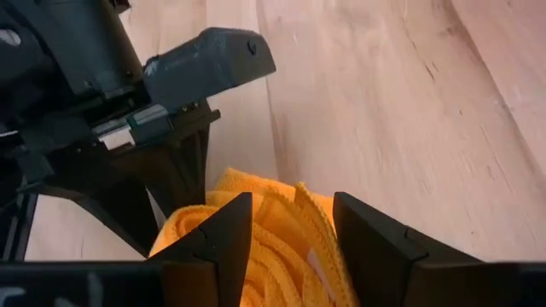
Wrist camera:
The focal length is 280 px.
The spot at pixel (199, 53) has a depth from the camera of 92 millimeters.
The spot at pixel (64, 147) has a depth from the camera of 126 millimeters.
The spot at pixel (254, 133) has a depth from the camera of 191 millimeters.
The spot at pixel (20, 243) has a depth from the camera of 207 millimeters.
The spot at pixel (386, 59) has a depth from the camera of 186 millimeters.
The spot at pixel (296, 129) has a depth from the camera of 184 millimeters.
